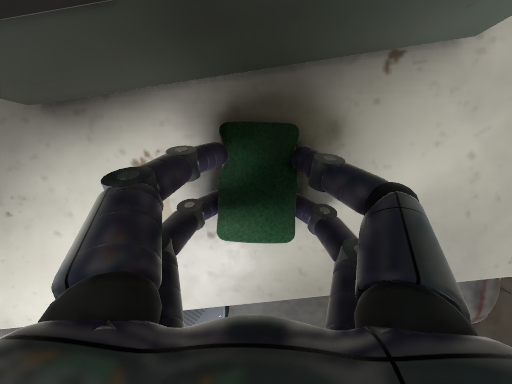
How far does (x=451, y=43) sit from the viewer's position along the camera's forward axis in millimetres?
149

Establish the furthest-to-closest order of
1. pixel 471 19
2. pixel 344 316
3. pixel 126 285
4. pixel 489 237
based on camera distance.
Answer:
pixel 489 237, pixel 471 19, pixel 344 316, pixel 126 285

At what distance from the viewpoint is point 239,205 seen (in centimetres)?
14.3

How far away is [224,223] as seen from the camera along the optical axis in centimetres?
14.6

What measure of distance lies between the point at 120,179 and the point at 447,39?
0.24 meters

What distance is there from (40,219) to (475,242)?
437 mm

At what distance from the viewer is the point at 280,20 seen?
96 millimetres

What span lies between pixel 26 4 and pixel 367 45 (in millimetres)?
182

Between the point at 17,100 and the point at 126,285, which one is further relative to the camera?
the point at 17,100

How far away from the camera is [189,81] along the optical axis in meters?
0.16

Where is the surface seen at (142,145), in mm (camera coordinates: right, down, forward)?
(-106, -43, 168)

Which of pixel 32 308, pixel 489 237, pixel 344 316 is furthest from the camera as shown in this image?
pixel 32 308

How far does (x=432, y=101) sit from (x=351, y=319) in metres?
0.19

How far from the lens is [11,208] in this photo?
181 millimetres

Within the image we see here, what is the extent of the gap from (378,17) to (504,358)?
5.93 inches

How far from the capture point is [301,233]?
0.592 ft

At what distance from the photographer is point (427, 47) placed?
149 mm

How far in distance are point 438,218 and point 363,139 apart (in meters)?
0.11

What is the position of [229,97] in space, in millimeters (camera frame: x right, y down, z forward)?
(-23, -83, 159)

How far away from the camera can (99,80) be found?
0.13 metres

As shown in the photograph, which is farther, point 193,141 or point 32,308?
point 32,308

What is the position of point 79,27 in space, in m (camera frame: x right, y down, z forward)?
(-0.082, -0.076, 0.083)

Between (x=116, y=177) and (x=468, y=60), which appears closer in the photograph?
(x=116, y=177)
